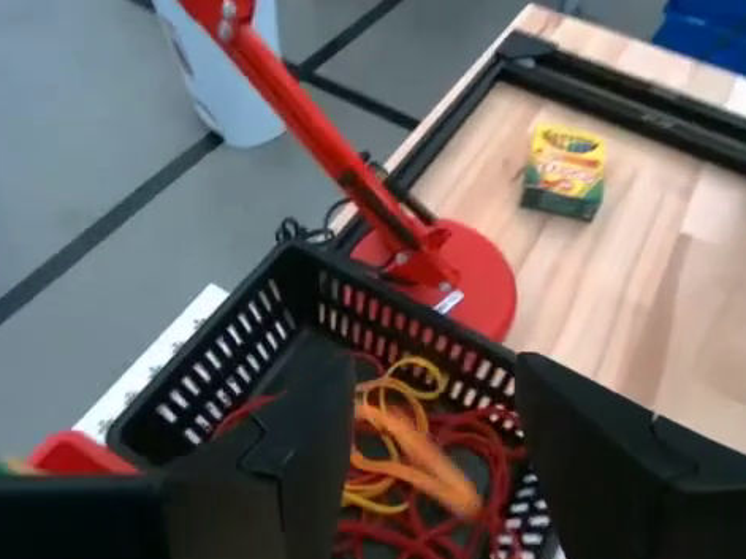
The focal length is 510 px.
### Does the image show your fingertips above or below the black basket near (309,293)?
In the image, the fingertips are below the black basket near (309,293).

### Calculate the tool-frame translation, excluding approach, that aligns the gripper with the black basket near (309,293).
The gripper should go 50 millimeters left and 31 millimeters down.

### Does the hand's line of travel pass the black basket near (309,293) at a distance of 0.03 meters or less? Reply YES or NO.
NO.

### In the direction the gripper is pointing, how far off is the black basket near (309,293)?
About 135 millimeters, forward only.

